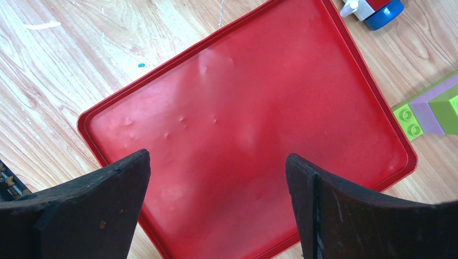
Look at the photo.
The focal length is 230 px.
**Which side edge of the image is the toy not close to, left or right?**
left

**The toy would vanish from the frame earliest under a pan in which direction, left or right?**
left

